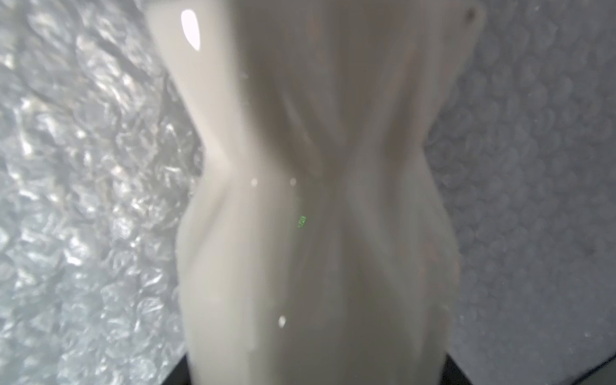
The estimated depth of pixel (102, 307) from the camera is ninety-five millimetres.
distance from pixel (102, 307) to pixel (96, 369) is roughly twenty-five millimetres
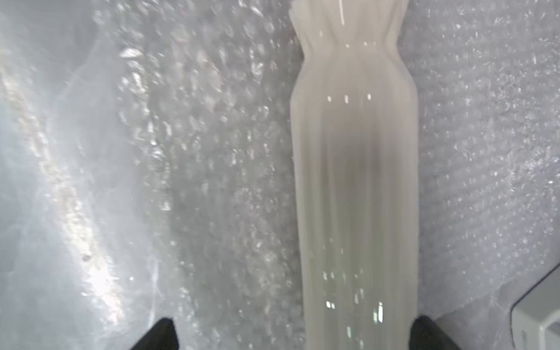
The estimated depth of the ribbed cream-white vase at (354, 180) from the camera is one hundred thirty-four millimetres.
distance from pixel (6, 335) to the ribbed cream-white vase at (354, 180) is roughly one hundred seventy millimetres
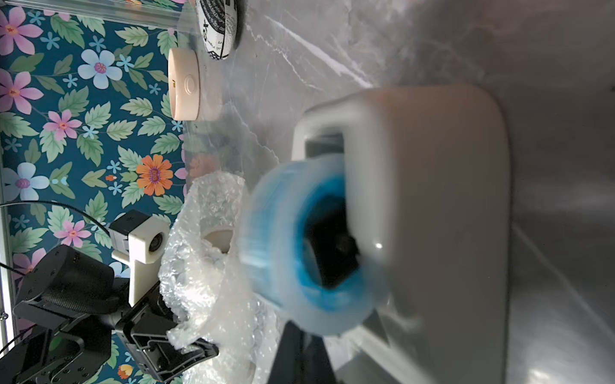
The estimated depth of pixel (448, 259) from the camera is eighty-four millimetres.
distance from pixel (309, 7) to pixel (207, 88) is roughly three hundred twelve millimetres
